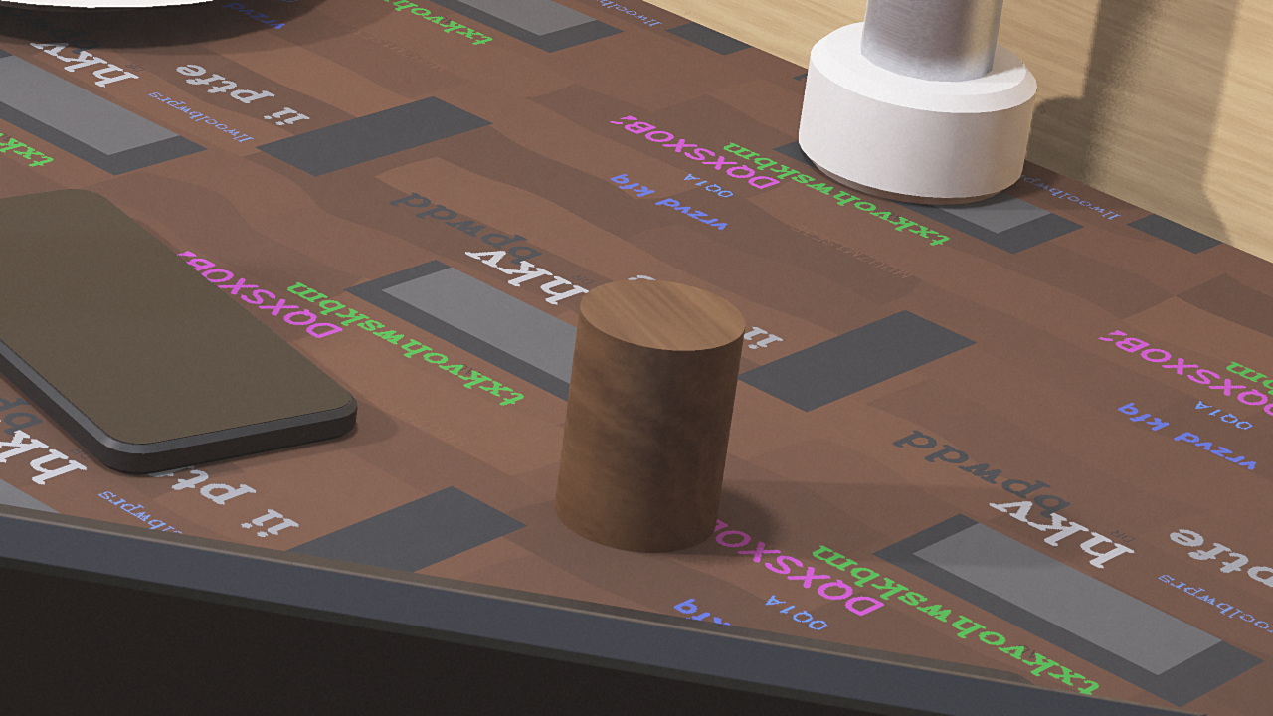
> Would you say the cylinder at x=648, y=415 or the surface at x=276, y=210 is farther from the camera? Use a full sentence.
When the cylinder at x=648, y=415 and the surface at x=276, y=210 are compared by camera distance, the farther is the surface at x=276, y=210.
> Can you tell how far the phone at x=145, y=345 is from the camera? Use a full sentence.
The phone at x=145, y=345 appears at a camera distance of 101.0 centimeters.
> Okay, how far behind the surface at x=447, y=574 does the surface at x=559, y=305 sit? Use a full sentence.
The additional distance from the camera to the surface at x=559, y=305, beyond the surface at x=447, y=574, is 14.6 centimeters.
